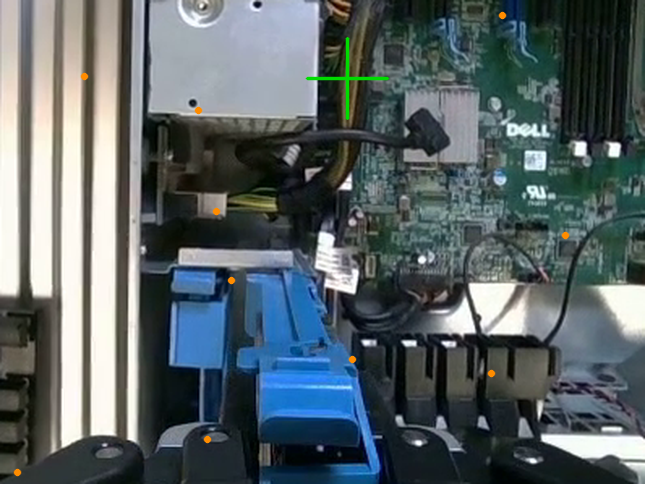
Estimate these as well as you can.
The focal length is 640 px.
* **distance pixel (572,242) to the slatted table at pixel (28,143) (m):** 0.346
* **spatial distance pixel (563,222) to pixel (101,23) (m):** 0.312
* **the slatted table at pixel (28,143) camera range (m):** 0.386
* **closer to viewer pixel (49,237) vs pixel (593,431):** pixel (593,431)
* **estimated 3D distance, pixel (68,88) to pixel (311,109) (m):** 0.220
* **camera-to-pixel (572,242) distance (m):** 0.410
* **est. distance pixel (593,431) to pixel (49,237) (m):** 0.329
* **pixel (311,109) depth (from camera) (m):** 0.235
